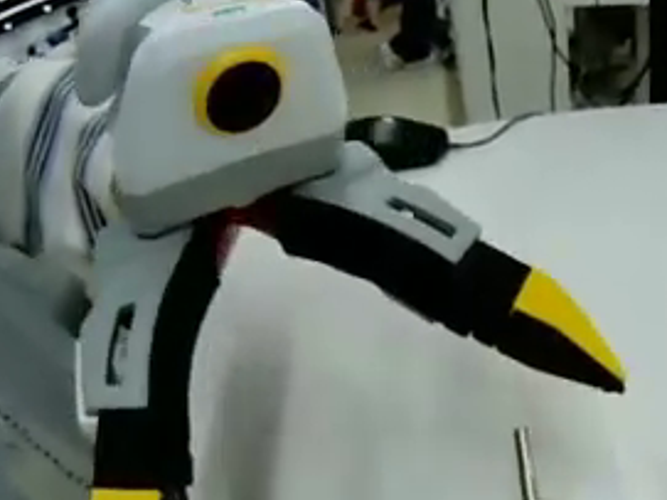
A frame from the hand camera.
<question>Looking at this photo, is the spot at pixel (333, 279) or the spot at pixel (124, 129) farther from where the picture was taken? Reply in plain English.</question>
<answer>Of the two, the spot at pixel (333, 279) and the spot at pixel (124, 129), the farther is the spot at pixel (333, 279).</answer>
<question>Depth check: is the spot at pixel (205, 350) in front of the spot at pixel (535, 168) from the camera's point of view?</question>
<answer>Yes.</answer>
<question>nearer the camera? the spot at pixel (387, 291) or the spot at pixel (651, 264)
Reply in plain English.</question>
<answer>Comparing the spot at pixel (387, 291) with the spot at pixel (651, 264), the nearer to the camera is the spot at pixel (387, 291).</answer>
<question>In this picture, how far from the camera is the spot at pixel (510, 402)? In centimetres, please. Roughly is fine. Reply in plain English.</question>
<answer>The image puts the spot at pixel (510, 402) at a depth of 19 centimetres.</answer>
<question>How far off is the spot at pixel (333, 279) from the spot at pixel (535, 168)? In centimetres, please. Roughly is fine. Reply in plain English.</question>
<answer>The segment joining the spot at pixel (535, 168) and the spot at pixel (333, 279) has a length of 16 centimetres.</answer>
